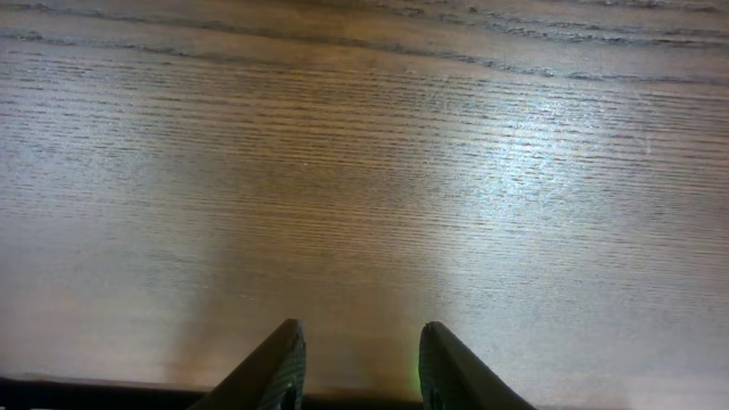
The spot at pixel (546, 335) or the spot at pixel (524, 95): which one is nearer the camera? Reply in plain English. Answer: I'd say the spot at pixel (524, 95).
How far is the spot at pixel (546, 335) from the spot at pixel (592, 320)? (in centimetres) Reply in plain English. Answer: They're about 2.8 centimetres apart.
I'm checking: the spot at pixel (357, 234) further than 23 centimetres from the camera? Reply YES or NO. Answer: NO
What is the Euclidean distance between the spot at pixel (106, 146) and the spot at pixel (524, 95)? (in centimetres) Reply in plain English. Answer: ~14.9 centimetres
